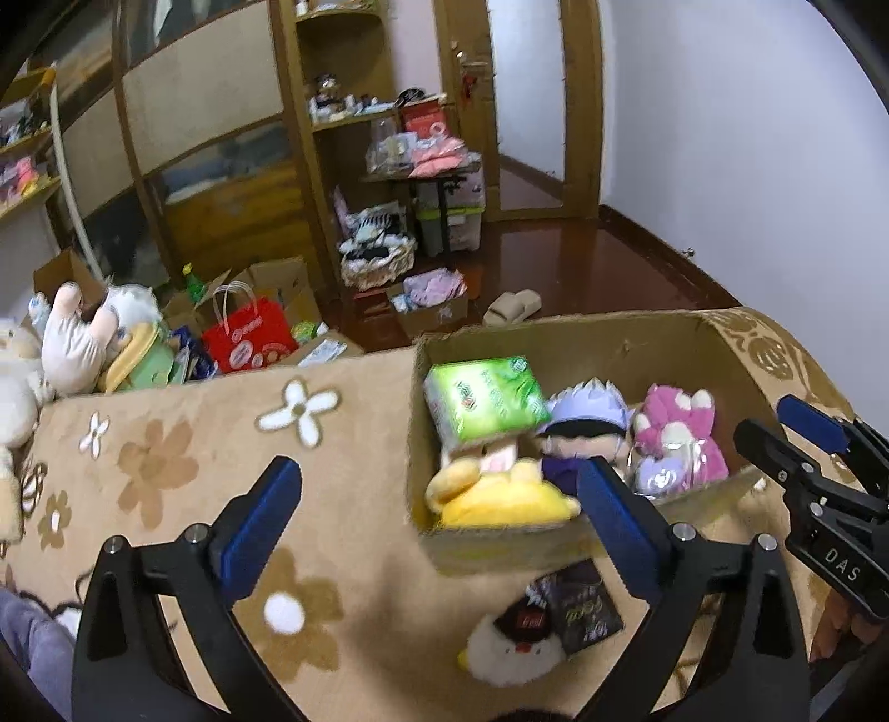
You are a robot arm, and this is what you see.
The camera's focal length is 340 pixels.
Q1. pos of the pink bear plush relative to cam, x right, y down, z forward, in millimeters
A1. (192, 48, 230)

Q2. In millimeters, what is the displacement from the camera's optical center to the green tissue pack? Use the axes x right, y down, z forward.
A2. (25, 24, 208)

